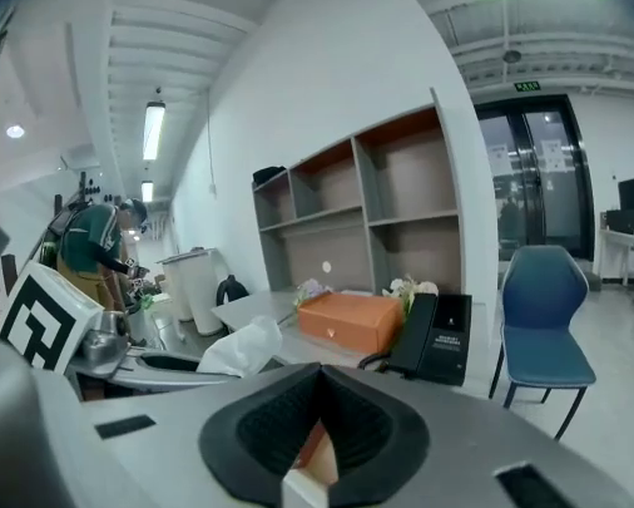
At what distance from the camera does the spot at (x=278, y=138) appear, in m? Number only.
0.931
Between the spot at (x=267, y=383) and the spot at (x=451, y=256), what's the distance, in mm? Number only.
609
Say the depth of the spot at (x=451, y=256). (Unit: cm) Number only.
49.9
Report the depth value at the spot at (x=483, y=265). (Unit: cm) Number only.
44.6
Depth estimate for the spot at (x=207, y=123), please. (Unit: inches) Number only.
65.3
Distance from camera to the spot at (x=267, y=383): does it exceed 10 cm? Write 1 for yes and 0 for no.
0
